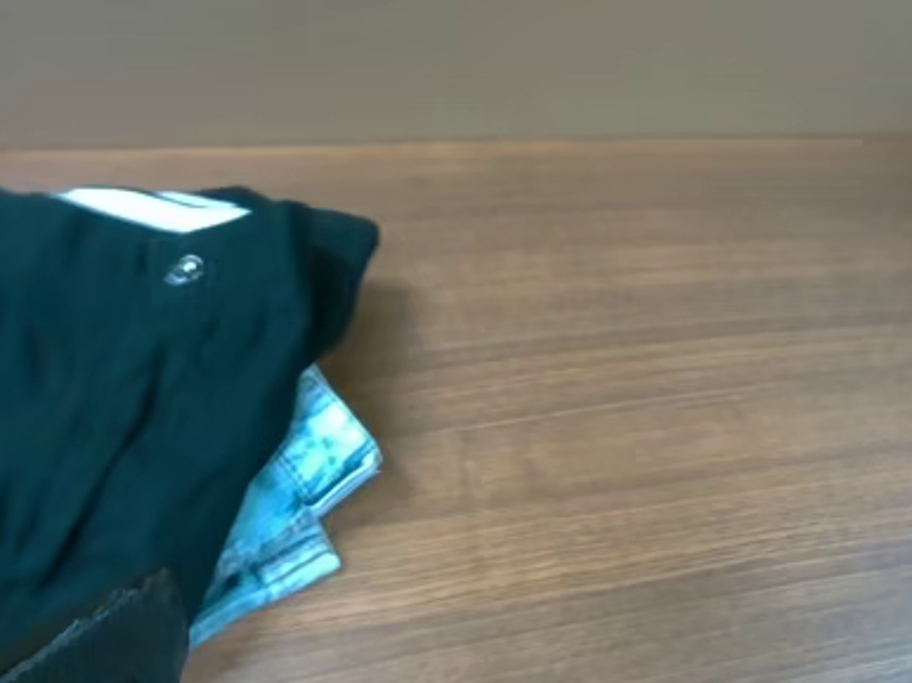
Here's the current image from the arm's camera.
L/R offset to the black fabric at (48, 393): Left: 8.4 inches.
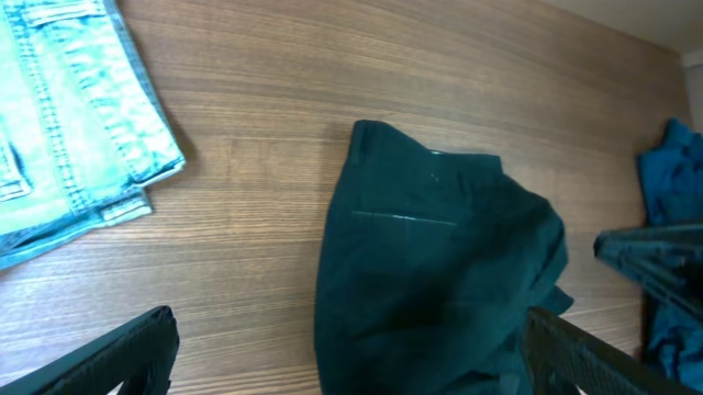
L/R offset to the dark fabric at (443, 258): Right: 4.3 inches.
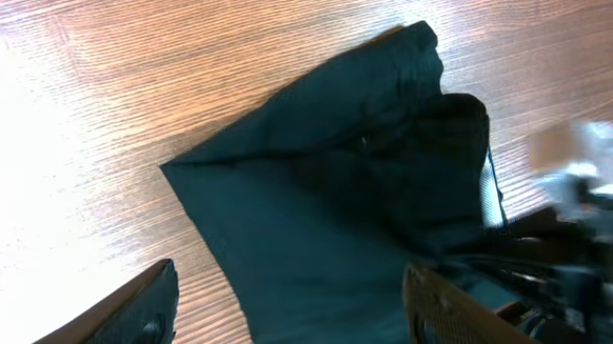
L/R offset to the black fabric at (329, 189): Right: 1.3 inches.
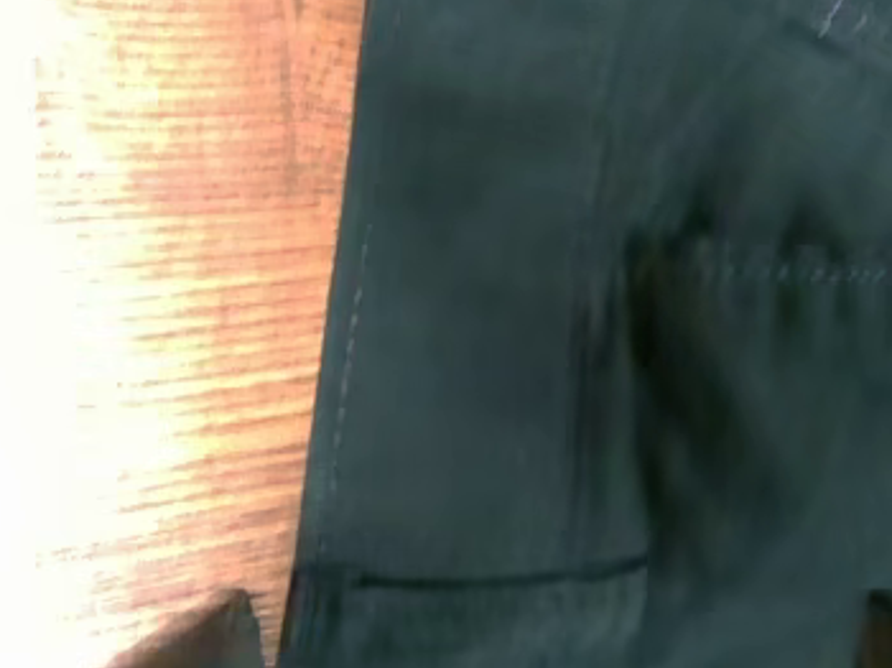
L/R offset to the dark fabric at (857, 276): Right: 2.7 inches.
